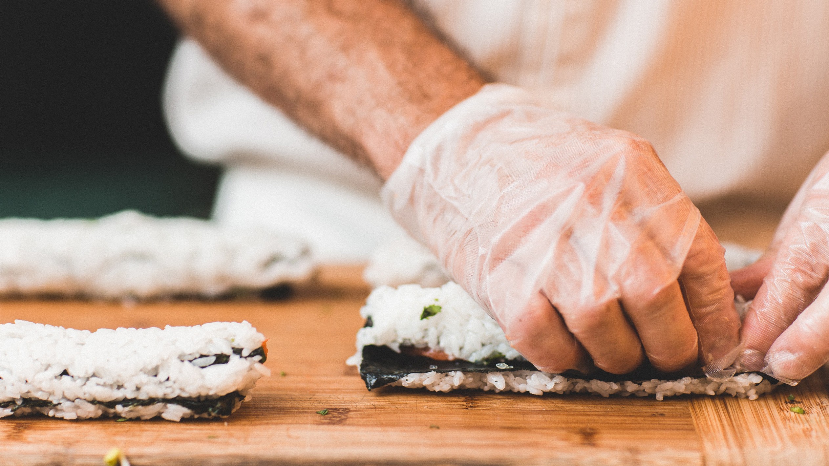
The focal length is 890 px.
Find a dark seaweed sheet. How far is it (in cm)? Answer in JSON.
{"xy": [406, 365], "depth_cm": 41.2}
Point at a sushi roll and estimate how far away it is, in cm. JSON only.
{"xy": [487, 355], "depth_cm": 41.3}
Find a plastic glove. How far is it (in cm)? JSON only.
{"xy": [566, 236], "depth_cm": 36.9}
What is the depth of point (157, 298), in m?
0.545
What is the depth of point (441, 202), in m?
0.422
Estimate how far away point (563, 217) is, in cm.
36.7
